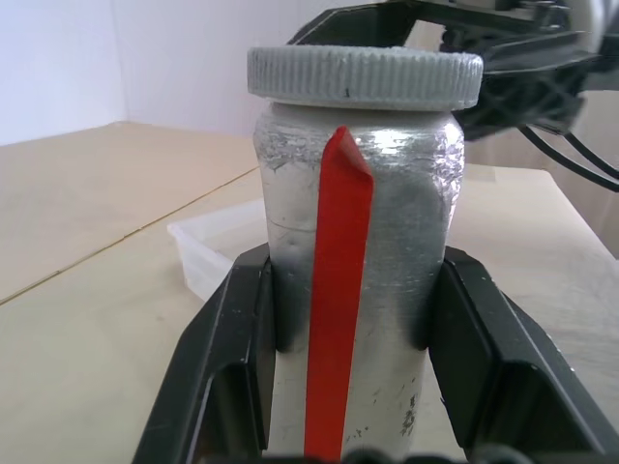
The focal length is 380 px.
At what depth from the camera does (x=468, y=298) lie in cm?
7.0

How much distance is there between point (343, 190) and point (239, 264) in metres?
0.030

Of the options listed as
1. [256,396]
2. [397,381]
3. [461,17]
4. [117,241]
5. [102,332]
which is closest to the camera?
[256,396]

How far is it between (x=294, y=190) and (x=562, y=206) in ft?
1.618

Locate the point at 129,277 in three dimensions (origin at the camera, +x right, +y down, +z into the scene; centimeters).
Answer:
(-12.2, 3.0, 25.7)

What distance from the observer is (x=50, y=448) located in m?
0.143

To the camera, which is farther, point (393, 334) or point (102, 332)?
point (102, 332)

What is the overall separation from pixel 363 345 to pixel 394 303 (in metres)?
0.011

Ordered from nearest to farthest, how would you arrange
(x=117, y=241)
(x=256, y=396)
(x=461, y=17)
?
(x=256, y=396) → (x=461, y=17) → (x=117, y=241)

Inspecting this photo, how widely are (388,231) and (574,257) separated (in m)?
0.333

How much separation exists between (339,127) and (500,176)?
0.576m

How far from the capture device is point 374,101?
62 mm

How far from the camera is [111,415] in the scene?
158 mm

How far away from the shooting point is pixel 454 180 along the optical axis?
0.234ft

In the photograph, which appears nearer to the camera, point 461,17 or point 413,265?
point 413,265

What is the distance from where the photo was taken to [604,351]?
21.1cm

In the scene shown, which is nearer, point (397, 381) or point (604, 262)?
point (397, 381)

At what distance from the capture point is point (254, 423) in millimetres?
64

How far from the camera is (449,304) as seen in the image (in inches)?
2.96

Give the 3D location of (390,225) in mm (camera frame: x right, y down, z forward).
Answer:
(15, -2, 68)

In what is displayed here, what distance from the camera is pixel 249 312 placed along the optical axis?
6.7cm

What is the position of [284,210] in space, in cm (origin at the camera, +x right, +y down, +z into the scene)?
(-0.4, -0.5, 7.3)
